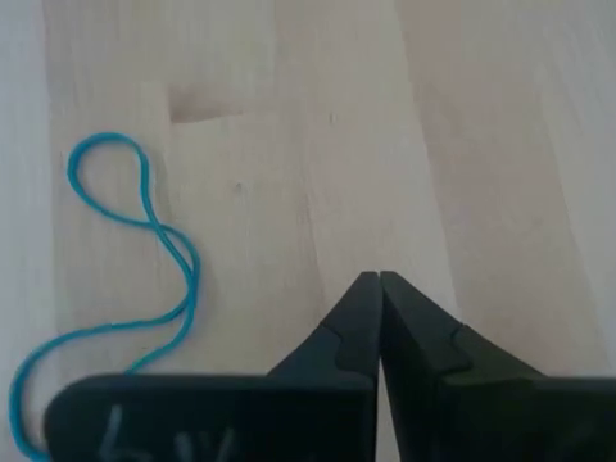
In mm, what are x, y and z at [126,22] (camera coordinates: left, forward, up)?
(72, 172, 83)

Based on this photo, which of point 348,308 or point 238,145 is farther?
point 238,145

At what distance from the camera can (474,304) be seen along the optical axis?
142 millimetres

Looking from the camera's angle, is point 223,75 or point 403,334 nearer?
point 403,334

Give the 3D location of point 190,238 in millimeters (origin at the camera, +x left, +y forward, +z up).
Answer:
(42, 154, -3)

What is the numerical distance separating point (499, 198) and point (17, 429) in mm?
183

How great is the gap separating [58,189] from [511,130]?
6.69 inches

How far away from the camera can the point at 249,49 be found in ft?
0.544

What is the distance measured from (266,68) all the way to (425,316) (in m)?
0.123

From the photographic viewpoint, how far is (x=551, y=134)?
15.1 cm

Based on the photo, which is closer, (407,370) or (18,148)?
(407,370)

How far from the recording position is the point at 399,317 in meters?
0.080

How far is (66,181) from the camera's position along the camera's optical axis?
0.528 ft

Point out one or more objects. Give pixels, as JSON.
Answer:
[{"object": "thin blue-grey rubber band", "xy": [194, 285]}]

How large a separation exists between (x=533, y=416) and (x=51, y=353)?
158 mm

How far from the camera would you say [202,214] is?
0.155m

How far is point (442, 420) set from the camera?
0.060 meters

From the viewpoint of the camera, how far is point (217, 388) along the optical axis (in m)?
0.035
